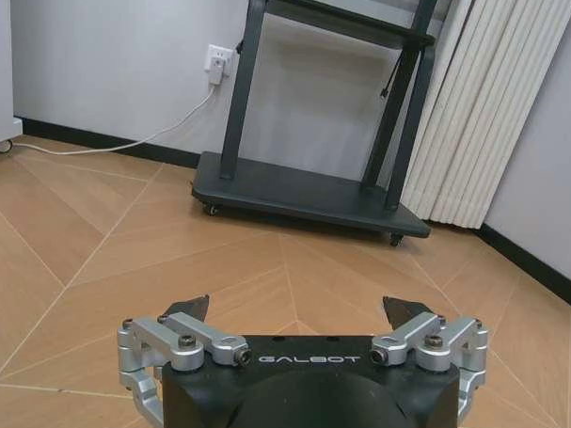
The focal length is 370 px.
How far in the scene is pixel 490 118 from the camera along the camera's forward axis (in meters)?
1.288

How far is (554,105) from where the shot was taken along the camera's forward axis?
1236mm

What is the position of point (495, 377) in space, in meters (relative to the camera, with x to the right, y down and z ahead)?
(0.378, 0.296, 0.663)

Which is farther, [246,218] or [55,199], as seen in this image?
[246,218]

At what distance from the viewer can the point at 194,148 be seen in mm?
1375

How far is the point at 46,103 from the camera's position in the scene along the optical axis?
49.93 inches

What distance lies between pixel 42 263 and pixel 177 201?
0.449 m

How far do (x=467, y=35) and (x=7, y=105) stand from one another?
1391mm

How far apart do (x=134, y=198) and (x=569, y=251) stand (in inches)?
50.29

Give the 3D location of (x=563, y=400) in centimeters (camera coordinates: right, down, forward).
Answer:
(49.3, 33.1, 65.6)

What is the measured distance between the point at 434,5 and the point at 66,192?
1223 millimetres

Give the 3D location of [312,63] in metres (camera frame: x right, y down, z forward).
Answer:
(0.096, -0.532, 1.306)

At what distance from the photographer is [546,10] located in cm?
117.9

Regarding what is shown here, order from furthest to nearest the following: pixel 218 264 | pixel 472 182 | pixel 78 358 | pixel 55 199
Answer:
pixel 472 182
pixel 55 199
pixel 218 264
pixel 78 358

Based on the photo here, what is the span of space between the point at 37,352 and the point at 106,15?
112.4 centimetres

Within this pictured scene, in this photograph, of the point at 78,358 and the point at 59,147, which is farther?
the point at 59,147

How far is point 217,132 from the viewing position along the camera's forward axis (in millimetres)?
1359

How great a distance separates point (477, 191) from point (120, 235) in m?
1.228

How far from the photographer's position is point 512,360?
2.403ft

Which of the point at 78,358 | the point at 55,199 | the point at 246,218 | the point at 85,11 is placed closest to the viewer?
the point at 78,358

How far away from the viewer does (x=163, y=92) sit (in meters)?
1.293

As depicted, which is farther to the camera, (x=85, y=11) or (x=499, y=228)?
(x=499, y=228)

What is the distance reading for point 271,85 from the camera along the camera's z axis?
1.319 meters
